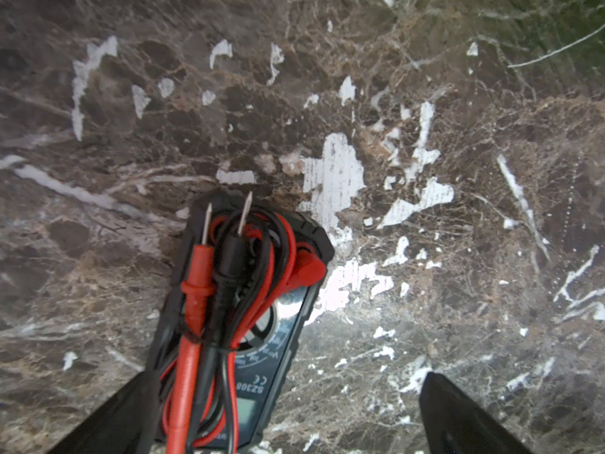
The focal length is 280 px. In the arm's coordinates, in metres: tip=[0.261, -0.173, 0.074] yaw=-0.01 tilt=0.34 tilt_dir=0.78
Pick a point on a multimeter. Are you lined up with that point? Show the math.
Multimeter: pixel (246, 369)
Going straight down, the gripper lands at: (271, 331)
Gap right in the picture ≈ -0.013 m
Gap up in the picture ≈ -0.017 m
Picture right, in the arm's axes = (cos(yaw), sin(yaw)) = (cos(-0.01), sin(-0.01)) = (1.000, -0.010)
Picture up, in the arm's axes = (-sin(yaw), cos(yaw)) = (0.010, 1.000)
Move = gap right × picture right + gap up × picture up = -0.013 × (1.000, -0.010) + (-0.017) × (0.010, 1.000) = (-0.013, -0.017) m
Goal = tip + move = (0.261, -0.173) + (-0.013, -0.017) = (0.248, -0.190) m
Length of the move = √((-0.013)² + (-0.017)²) = 0.021 m
Lined up (within 0.02 m)? 0.021 ≥ 0.02, so no
